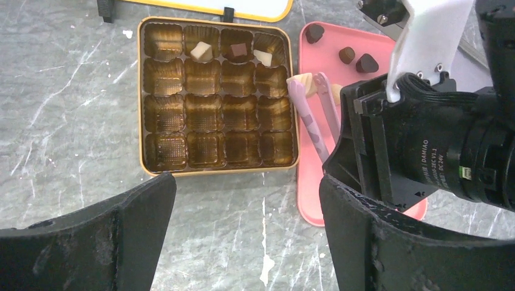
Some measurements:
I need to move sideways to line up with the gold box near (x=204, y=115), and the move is 2.5 inches to the left.
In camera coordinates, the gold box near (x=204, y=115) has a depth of 13.5 inches.
